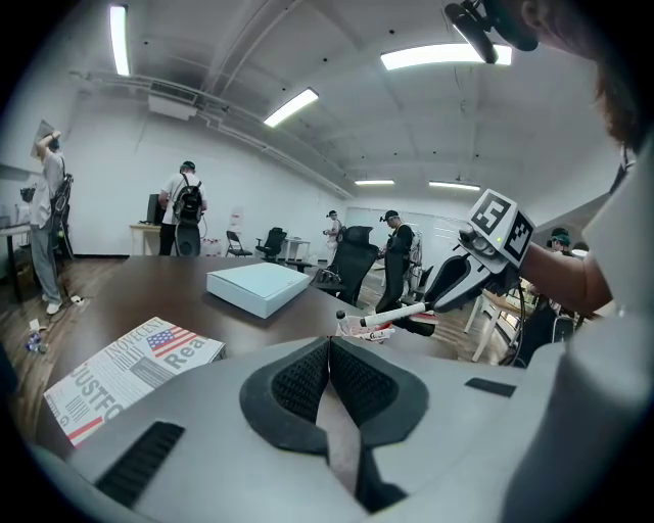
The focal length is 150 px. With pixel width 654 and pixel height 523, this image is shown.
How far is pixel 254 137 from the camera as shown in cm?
266.6

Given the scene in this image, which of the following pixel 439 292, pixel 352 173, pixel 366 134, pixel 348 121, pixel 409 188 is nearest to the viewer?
pixel 439 292

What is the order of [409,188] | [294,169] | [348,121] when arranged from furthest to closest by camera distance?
1. [409,188]
2. [294,169]
3. [348,121]

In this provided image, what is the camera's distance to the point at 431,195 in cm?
406.1

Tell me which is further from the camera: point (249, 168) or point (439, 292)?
point (249, 168)

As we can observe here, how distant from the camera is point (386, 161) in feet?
12.923

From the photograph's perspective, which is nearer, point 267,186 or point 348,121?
point 348,121

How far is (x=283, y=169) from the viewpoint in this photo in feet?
12.337

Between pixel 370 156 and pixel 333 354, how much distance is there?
16.762ft

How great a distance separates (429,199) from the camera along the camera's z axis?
4.094 meters

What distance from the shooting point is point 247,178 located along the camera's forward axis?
3145 mm

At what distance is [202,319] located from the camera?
0.986ft

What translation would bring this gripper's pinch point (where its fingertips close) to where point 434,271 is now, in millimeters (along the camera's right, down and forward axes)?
(185, -35, 136)

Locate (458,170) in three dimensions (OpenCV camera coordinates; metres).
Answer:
(3.614, -2.535, 3.142)

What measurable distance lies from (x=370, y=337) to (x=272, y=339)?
0.218 m

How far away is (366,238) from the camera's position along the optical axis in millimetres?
1149

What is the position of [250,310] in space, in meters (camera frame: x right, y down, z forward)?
(-0.212, 0.135, 0.390)

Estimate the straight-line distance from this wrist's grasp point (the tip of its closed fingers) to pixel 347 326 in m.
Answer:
0.143

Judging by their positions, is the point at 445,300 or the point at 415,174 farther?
the point at 415,174

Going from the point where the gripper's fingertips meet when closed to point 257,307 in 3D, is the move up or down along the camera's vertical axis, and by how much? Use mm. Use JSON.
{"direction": "down", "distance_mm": 72}

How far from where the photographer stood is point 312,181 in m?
4.562

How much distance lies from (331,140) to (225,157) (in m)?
2.705

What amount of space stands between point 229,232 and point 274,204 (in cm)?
157.6

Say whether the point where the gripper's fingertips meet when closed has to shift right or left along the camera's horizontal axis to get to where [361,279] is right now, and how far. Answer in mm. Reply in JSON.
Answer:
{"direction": "right", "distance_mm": 234}

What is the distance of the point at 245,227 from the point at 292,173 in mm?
2056

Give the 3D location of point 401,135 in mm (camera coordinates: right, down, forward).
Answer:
(1699, -2930, 2791)

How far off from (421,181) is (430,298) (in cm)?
559.5
